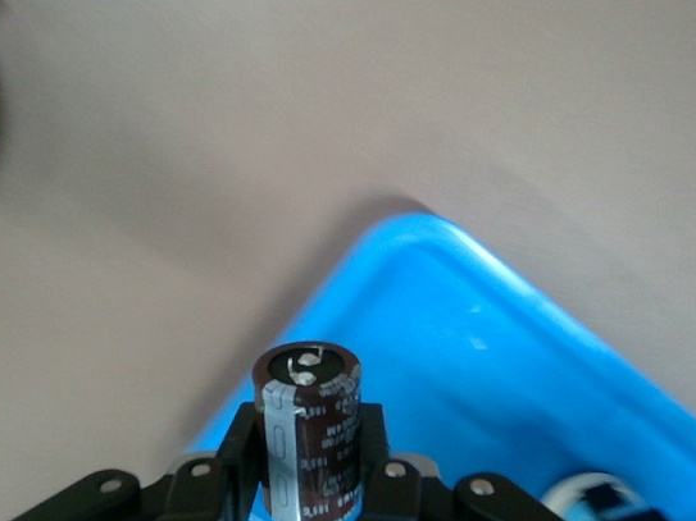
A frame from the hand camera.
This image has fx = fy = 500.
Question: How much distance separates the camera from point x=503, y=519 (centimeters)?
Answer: The depth is 9.9 centimeters.

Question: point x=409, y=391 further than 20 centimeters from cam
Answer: yes

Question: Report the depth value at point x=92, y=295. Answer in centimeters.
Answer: The camera is 29.5 centimeters from point x=92, y=295.

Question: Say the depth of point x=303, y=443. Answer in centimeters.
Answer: That's 12.7 centimeters.

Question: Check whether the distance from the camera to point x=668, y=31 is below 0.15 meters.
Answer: no

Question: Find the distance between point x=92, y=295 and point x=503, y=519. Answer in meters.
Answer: Somewhere around 0.271 meters.

